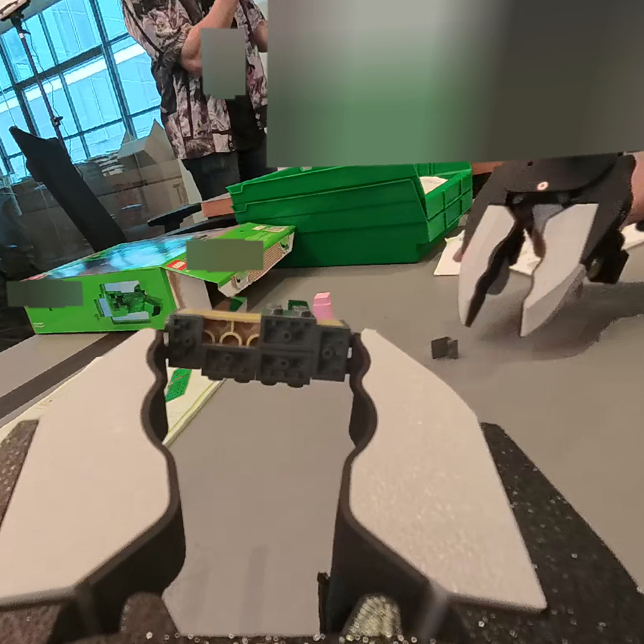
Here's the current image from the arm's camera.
Q: What is the distance between the camera and pixel column 53, row 35?
A: 4591 mm from the camera.
Q: Please identify which of pixel column 85, row 332 and pixel column 188, row 201 is nearest the camera.
A: Should be pixel column 85, row 332.
Q: I want to know how far pixel column 350, row 263 is from pixel column 438, row 427.
A: The distance is about 552 mm.
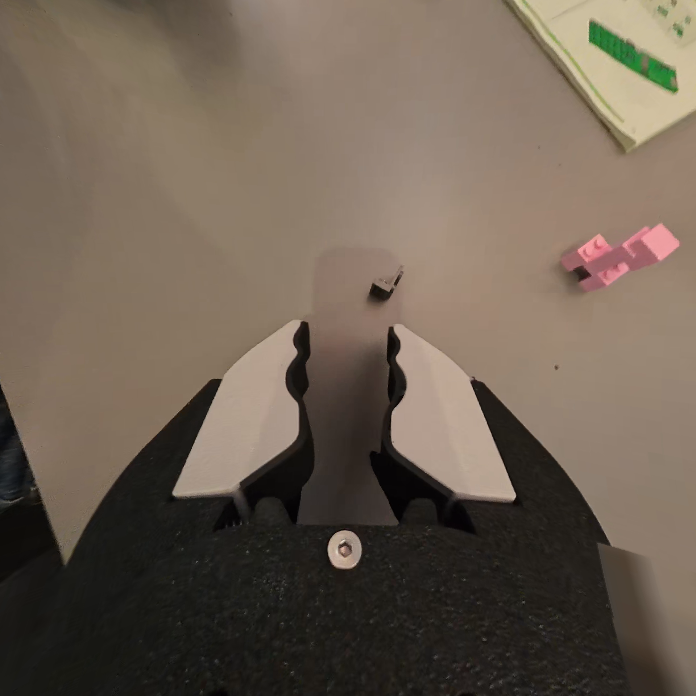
Q: What is the distance between the camera and pixel column 61, row 228?
A: 163 mm from the camera.
Q: I want to know how far pixel column 160, row 166 is from pixel column 61, row 228.
A: The distance is about 65 mm.
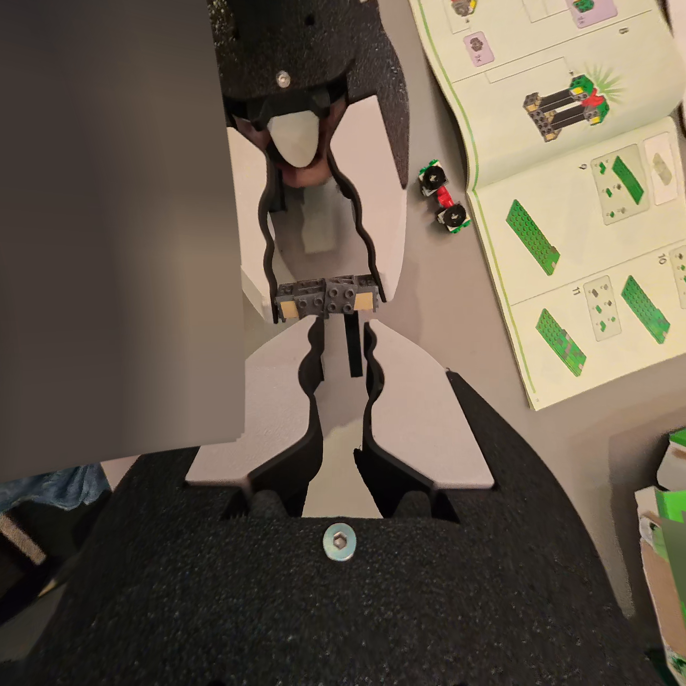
Q: What is the distance between the camera and pixel column 317, row 112?
A: 132 mm from the camera.
Q: I want to know how far pixel column 380, row 365 is from pixel column 359, row 408.
A: The distance is about 164 mm.
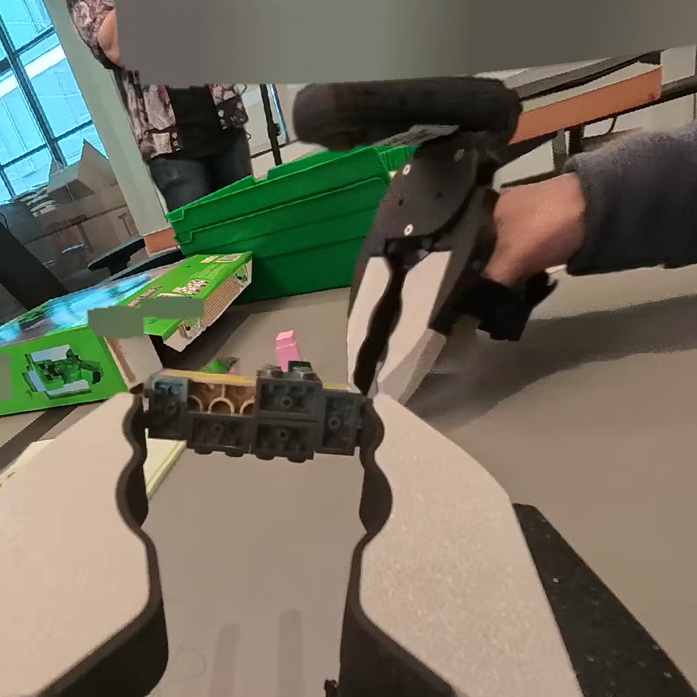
Q: What is the distance between the camera and pixel column 372, row 685?
A: 68 mm from the camera.
Q: I want to know how far pixel column 75, row 286 is from pixel column 588, row 317.
A: The distance is about 3969 mm.
